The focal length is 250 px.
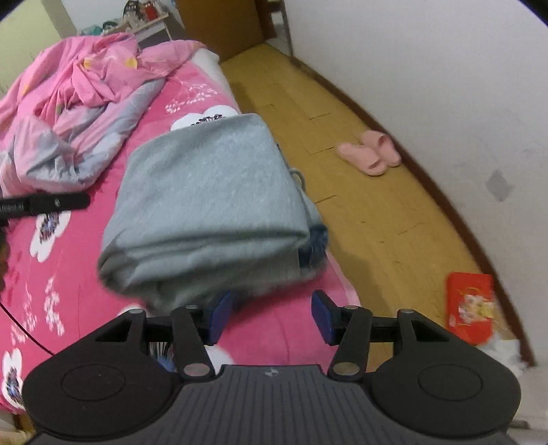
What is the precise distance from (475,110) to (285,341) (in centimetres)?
80.5

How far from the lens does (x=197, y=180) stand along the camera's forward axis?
302 mm

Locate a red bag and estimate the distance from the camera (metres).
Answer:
(471, 306), 0.643 metres

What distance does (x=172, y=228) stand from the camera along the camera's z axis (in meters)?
0.243

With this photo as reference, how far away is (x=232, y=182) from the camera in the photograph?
11.21 inches

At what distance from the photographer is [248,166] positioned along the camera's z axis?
0.296 meters

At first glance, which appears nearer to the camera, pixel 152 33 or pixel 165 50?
pixel 165 50

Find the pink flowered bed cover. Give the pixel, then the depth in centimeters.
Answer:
(274,335), 32.7 centimeters

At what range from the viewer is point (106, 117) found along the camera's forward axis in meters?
0.665

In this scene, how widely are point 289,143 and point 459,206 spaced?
33.89 inches

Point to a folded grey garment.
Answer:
(209,205)

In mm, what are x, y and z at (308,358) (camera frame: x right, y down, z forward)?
(51, 174, 326)

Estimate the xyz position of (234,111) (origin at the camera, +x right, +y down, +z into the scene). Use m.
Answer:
(-0.103, -0.345, 0.660)

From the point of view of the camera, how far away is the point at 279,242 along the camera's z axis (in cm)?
25.0

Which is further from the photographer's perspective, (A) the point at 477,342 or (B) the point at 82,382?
(A) the point at 477,342

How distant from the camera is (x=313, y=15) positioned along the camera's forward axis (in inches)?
41.94

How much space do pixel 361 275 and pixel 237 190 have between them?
710 millimetres

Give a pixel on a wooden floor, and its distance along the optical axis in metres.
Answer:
[343,191], 1.044 metres

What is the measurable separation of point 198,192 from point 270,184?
0.084 metres

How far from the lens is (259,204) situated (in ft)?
0.846

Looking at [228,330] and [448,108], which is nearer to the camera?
[228,330]
